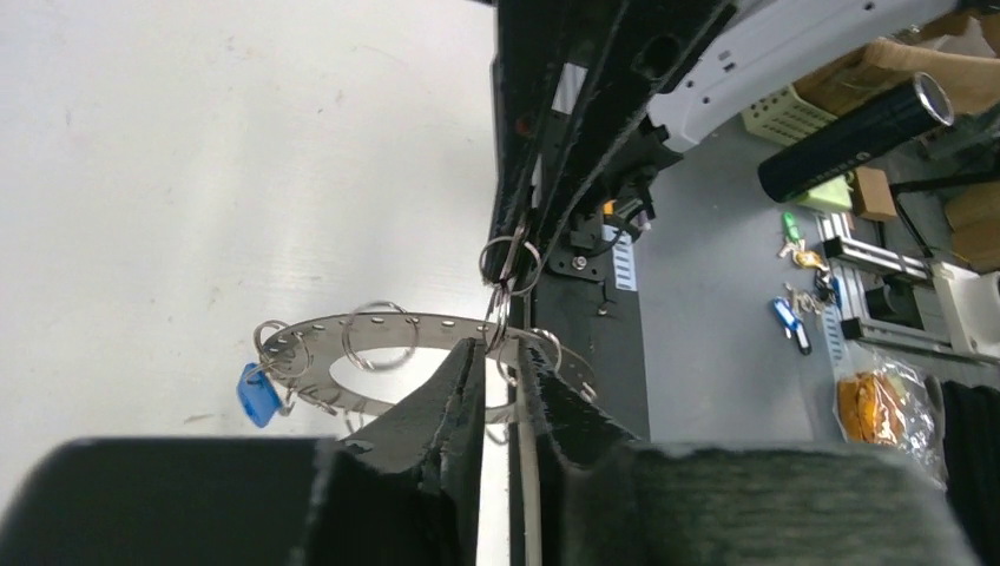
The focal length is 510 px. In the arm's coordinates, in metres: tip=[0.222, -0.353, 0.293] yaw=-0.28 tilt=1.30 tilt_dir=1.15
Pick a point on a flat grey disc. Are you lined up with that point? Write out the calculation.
Flat grey disc: pixel (455, 324)
Spot straight below the gripper: (336, 438)
Gap right in the picture ≈ -0.008 m, after correcting for the viewing angle (in raw pixels, the point is right of the landing spot)
Gap up in the picture ≈ 0.012 m
Picture right, in the arm's axes = (cos(yaw), sin(yaw)) = (cos(-0.28), sin(-0.28)) = (0.961, -0.276)
Picture up, in the arm's axes = (-sin(yaw), cos(yaw)) = (0.276, 0.961)
Move = gap right × picture right + gap up × picture up = -0.008 × (0.961, -0.276) + 0.012 × (0.276, 0.961) = (-0.004, 0.014) m
Target = tip + move = (0.222, -0.353) + (-0.004, 0.014) = (0.218, -0.339) m
Length of the move = √((-0.004)² + 0.014²) = 0.015 m
Lined up (within 0.02 m)? 0.015 < 0.02, so yes
